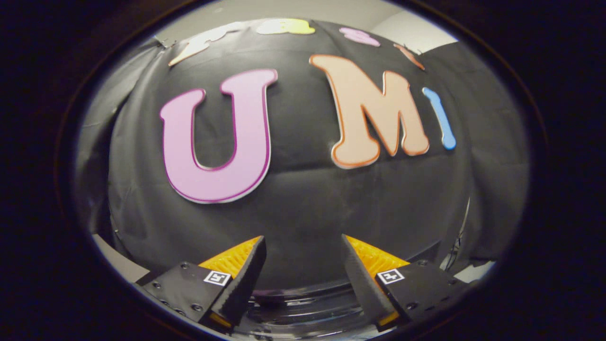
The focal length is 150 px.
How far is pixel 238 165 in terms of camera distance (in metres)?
0.249

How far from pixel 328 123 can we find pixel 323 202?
17.0 cm

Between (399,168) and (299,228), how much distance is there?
0.261 metres

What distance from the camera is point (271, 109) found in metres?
0.262

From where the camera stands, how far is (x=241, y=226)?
249 mm

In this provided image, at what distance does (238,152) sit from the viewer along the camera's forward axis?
249 millimetres

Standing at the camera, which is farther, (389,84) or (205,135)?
(389,84)

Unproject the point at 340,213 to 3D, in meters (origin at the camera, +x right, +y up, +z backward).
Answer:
(0.066, -0.080, -0.282)

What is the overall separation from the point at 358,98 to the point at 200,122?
0.338 m

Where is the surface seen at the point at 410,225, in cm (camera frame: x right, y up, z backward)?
(27.2, -14.4, -31.7)

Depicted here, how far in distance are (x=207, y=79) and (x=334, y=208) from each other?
436 millimetres

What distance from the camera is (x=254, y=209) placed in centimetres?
25.4

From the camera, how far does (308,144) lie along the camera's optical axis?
27.2 centimetres

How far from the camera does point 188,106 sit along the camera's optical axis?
22.8 cm

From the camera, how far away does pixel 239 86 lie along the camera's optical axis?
0.813 ft

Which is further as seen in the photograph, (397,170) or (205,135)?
(397,170)

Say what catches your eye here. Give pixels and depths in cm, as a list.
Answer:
- black cloth wall (303, 209): 26.9 cm
